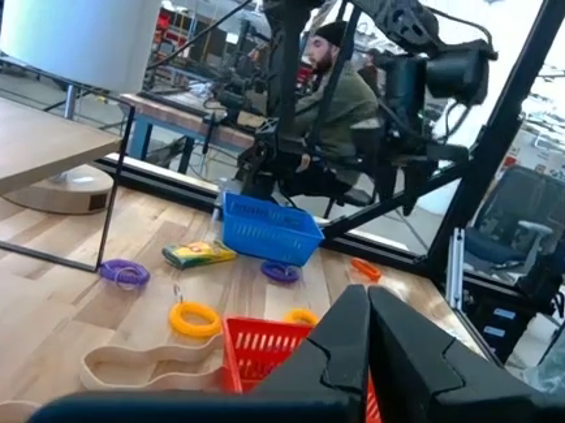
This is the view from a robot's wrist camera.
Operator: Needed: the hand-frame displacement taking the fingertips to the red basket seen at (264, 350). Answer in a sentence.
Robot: It's 6.3 cm to the left, 16.0 cm down and 21.2 cm forward.
